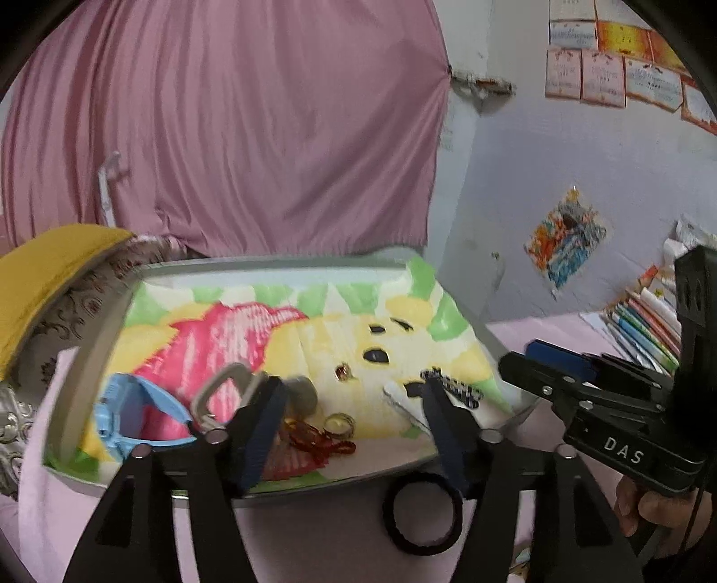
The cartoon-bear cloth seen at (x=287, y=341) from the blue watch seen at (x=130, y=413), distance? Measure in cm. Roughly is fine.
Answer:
14 centimetres
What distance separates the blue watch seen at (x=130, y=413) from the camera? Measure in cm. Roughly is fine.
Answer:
11 centimetres
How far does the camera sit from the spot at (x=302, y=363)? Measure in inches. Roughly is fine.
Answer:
8 inches
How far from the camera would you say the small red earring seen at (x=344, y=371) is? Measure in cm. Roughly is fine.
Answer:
21 centimetres
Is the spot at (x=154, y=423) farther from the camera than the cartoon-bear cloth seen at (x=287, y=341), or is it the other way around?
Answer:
the cartoon-bear cloth seen at (x=287, y=341)
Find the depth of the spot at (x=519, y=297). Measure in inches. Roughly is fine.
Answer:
41 inches
